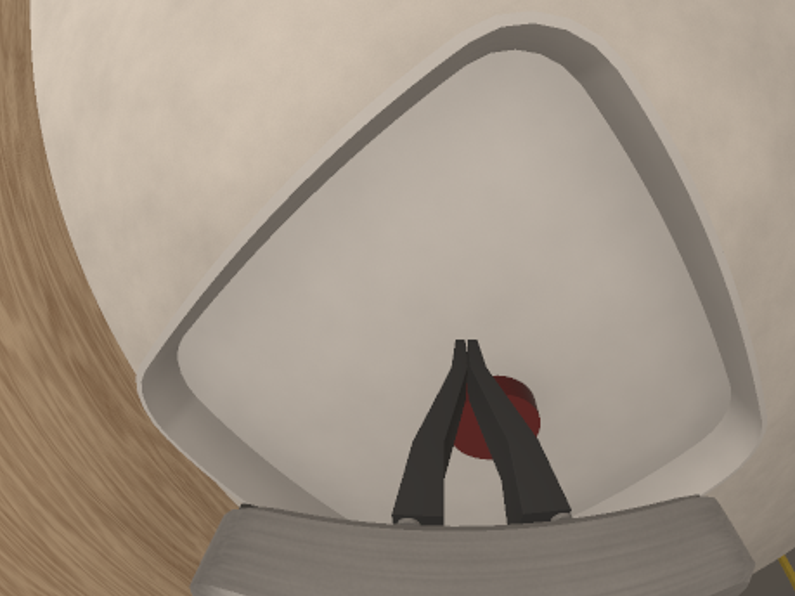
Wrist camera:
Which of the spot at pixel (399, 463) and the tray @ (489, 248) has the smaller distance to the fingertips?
tray @ (489, 248)
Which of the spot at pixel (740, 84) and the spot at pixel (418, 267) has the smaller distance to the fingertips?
spot at pixel (418, 267)
